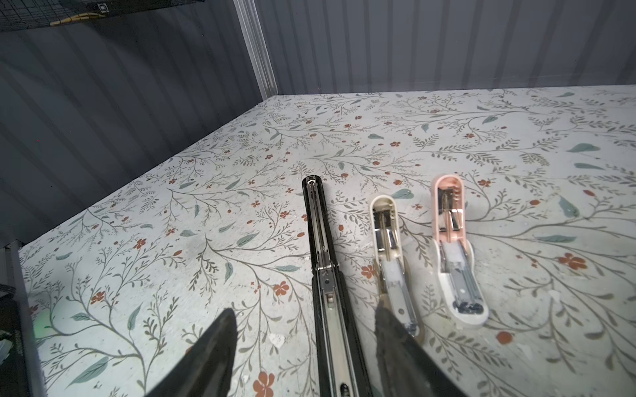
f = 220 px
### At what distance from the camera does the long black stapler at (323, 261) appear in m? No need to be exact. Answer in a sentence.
Relative to the camera, the long black stapler at (323, 261) sits at a depth of 0.21 m.

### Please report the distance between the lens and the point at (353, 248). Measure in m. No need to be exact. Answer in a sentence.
The picture puts the point at (353, 248) at a depth of 0.24 m.

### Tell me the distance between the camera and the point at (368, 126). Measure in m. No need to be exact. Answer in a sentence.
The point at (368, 126) lies at roughly 0.45 m from the camera.

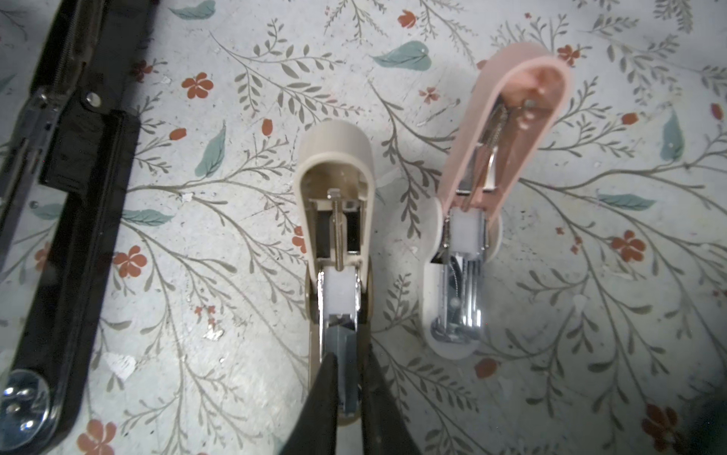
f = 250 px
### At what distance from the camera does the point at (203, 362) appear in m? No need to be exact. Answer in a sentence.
Relative to the camera, the point at (203, 362) sits at a depth of 0.12 m.

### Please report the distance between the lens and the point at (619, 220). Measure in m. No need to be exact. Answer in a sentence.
The picture puts the point at (619, 220) at a depth of 0.13 m.

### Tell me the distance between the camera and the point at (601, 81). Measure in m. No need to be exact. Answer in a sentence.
The point at (601, 81) lies at roughly 0.15 m from the camera.

